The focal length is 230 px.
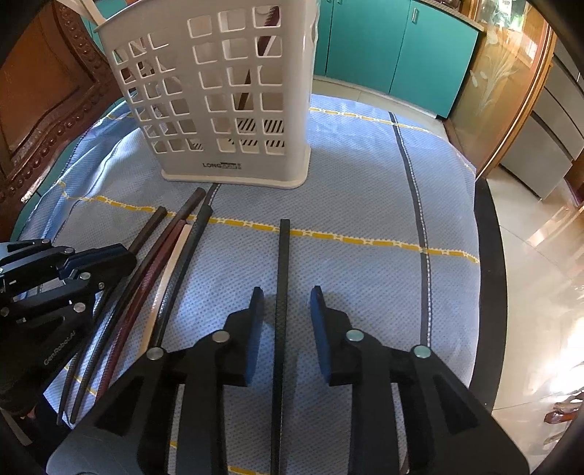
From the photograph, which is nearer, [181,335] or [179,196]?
[181,335]

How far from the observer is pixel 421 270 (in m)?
0.130

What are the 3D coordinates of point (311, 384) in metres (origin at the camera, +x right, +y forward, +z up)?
(0.012, 0.100, -0.079)

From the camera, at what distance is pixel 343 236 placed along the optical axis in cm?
14.6

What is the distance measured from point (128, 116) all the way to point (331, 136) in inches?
10.69

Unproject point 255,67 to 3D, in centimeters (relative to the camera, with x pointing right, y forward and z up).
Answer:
(-1.7, 9.1, 8.7)

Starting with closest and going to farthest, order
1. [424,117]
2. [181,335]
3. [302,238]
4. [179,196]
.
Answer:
[181,335] < [302,238] < [179,196] < [424,117]

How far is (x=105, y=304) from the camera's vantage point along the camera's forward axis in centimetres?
11.8

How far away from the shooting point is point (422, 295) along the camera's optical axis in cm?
12.2

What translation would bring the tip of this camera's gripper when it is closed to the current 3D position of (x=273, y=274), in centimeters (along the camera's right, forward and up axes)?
(-1.1, 0.5, 1.4)

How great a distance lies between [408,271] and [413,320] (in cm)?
3.2

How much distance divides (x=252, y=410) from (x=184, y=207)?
14.5 centimetres

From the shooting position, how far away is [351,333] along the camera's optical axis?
7.7cm

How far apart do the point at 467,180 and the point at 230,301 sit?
10.05 inches

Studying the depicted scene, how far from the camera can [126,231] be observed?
147mm

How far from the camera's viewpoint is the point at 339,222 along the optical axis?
0.498 feet

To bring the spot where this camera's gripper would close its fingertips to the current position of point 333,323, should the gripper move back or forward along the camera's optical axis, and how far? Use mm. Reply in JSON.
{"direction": "back", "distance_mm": 42}

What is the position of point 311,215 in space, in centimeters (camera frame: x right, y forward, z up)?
(1.6, 15.6, 1.5)

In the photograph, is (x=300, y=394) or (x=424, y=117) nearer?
(x=300, y=394)

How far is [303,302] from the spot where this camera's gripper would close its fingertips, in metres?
0.008

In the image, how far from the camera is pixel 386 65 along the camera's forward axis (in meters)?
0.944

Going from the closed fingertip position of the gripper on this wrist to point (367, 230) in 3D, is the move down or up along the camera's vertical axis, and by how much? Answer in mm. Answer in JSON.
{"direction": "up", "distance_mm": 41}

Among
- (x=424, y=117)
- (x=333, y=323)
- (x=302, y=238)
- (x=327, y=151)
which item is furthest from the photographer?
(x=424, y=117)

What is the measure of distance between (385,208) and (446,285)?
0.238 feet

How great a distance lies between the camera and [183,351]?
0.234 ft

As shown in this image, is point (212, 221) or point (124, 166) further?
point (124, 166)

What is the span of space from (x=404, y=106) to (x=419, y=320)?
1487mm
